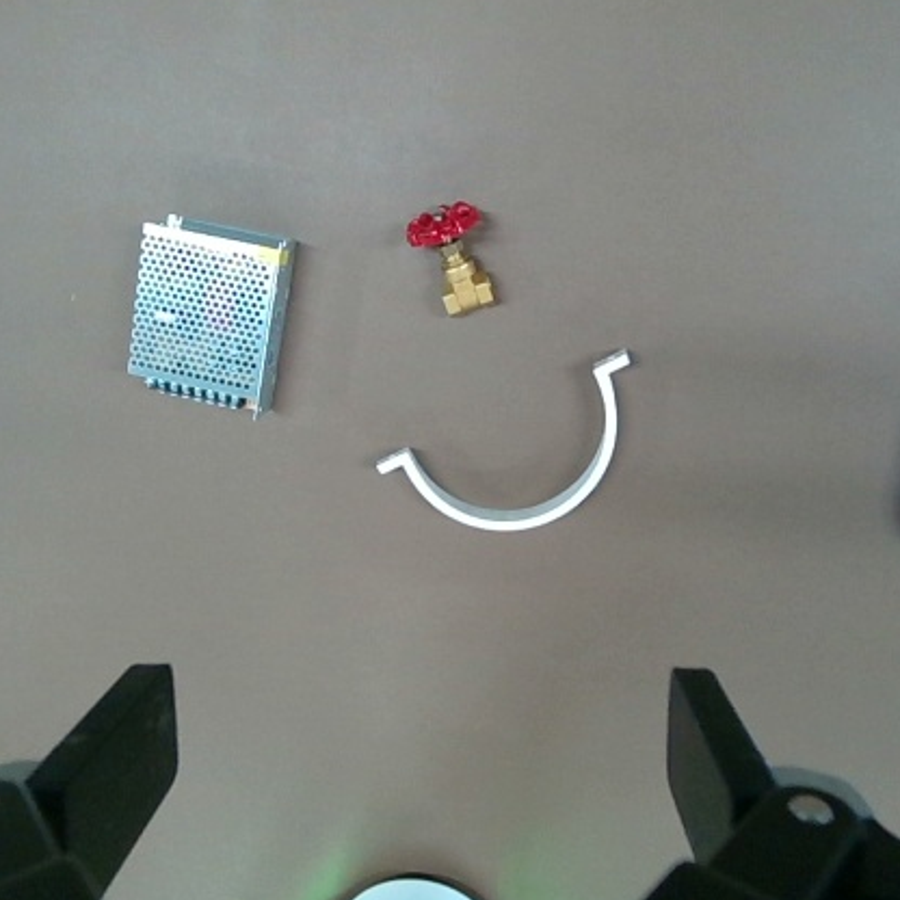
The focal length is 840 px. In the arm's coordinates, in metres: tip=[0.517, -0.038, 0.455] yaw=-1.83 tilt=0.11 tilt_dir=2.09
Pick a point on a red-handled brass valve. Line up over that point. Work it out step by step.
Red-handled brass valve: pixel (440, 230)
Where the gripper would land: (507, 379)
Offset right in the image ~ -0.042 m
Offset up in the image ~ 0.108 m
Image right, in the arm's axes = (cos(yaw), sin(yaw)) = (cos(-1.83), sin(-1.83)) = (-0.256, -0.967)
Image up, in the arm's axes = (-sin(yaw), cos(yaw)) = (0.967, -0.256)
Move = offset right * image right + offset up * image up = -0.042 * (-0.256, -0.967) + 0.108 * (0.967, -0.256) = (0.115, 0.013) m
Target = tip + move = (0.517, -0.038) + (0.115, 0.013) = (0.632, -0.025) m
Length of the move = sqrt(0.115**2 + 0.013**2) = 0.116 m
Lined up already (within 0.02 m)? 0.116 >= 0.02, so no
